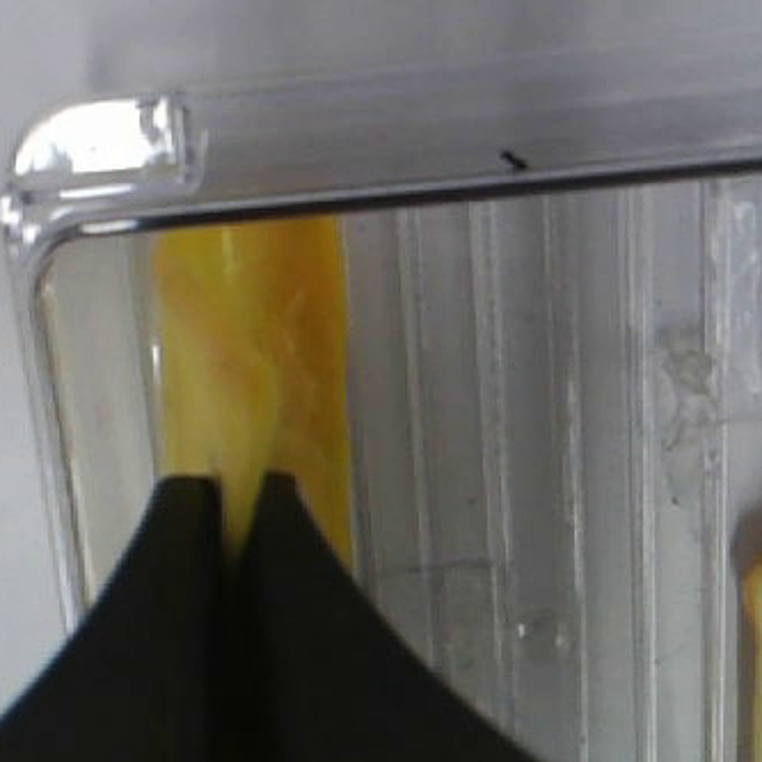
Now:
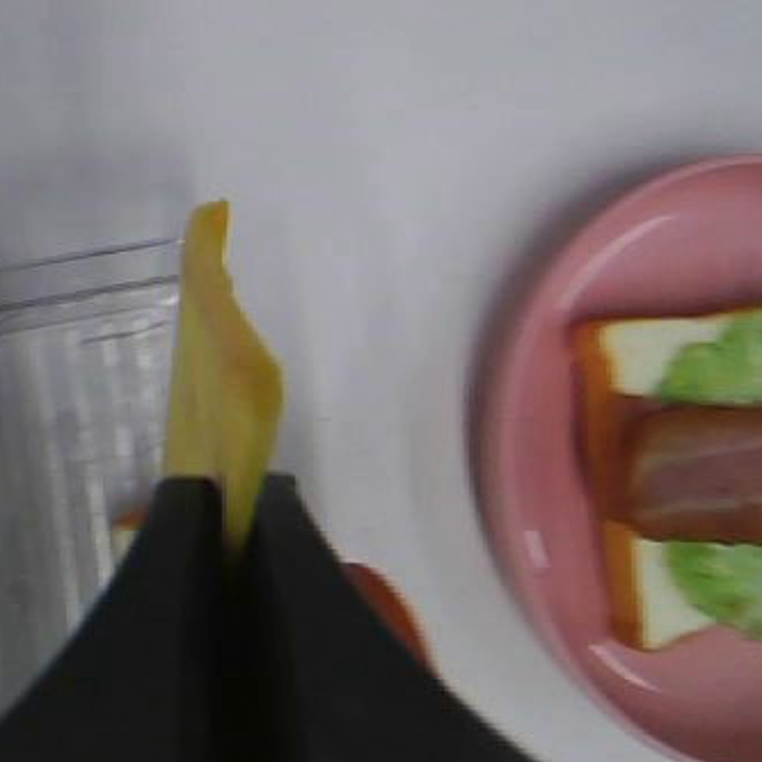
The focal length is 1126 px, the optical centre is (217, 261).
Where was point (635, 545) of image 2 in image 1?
out of view
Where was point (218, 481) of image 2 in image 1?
on the gripper
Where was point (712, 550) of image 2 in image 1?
out of view
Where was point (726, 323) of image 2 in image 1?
out of view
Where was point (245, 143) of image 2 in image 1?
out of view
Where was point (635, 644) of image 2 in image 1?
out of view
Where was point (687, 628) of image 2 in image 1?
out of view
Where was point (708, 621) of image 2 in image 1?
out of view
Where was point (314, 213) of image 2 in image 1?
out of view
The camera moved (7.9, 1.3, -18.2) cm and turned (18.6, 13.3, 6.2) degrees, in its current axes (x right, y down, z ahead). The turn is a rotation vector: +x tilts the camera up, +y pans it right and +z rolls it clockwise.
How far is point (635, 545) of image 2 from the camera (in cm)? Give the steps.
Match in image 1: out of view, so can't triangulate
Depth ~ 37.4 cm
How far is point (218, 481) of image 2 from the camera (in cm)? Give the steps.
Match in image 1: it moves with the camera, so can't triangulate
Depth ~ 11.5 cm
